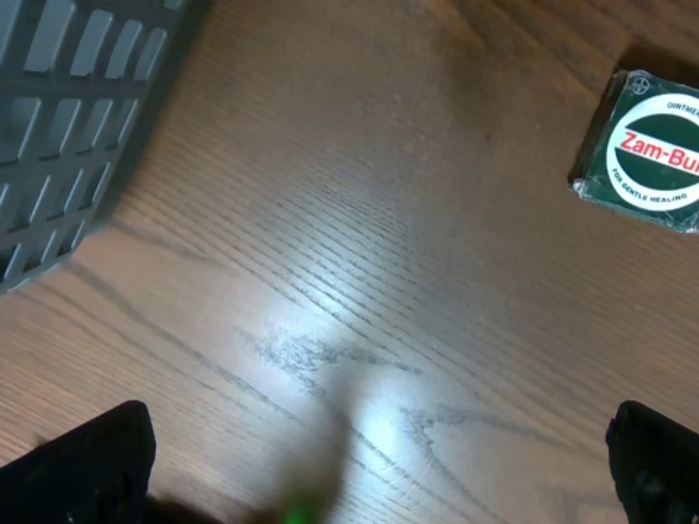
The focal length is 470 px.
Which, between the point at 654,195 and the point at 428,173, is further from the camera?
the point at 428,173

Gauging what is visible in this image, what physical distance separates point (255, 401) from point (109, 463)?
0.253m

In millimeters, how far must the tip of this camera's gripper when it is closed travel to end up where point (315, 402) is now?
237

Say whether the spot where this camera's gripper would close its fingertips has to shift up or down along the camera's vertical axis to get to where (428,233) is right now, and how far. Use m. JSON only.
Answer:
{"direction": "up", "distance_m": 0.051}

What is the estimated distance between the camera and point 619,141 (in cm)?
22.2

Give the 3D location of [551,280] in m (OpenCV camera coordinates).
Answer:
(0.118, 0.011, 0.271)

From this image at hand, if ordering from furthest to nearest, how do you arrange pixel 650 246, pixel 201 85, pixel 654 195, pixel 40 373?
1. pixel 40 373
2. pixel 201 85
3. pixel 650 246
4. pixel 654 195

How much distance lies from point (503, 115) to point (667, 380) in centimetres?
18.7

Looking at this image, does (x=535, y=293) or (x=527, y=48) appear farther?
(x=535, y=293)

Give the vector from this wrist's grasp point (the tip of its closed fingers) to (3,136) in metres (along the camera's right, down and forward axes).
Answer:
(-0.125, -0.078, 0.076)

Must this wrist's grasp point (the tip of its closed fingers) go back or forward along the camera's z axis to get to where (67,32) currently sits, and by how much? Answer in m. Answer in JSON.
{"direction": "forward", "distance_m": 0.074}

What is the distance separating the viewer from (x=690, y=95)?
21.3cm

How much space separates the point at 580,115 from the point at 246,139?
18.8 cm

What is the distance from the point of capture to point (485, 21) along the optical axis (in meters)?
0.243

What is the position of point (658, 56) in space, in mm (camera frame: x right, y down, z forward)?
(158, -105, 231)

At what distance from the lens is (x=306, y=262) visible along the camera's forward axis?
11.72 inches

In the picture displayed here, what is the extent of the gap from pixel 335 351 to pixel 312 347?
0.62 inches

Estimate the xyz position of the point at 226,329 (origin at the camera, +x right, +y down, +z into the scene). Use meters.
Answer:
(-0.082, 0.045, 0.321)

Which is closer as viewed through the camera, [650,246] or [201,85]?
[650,246]

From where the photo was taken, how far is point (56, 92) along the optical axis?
181mm

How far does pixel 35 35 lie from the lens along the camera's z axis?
0.523 ft

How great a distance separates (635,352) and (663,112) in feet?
0.457

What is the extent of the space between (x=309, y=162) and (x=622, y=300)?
200mm

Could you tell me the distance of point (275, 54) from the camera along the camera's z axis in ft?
0.881

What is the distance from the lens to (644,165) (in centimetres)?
22.3

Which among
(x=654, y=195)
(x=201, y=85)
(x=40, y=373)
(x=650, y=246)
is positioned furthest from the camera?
(x=40, y=373)

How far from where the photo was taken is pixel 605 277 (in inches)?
10.41
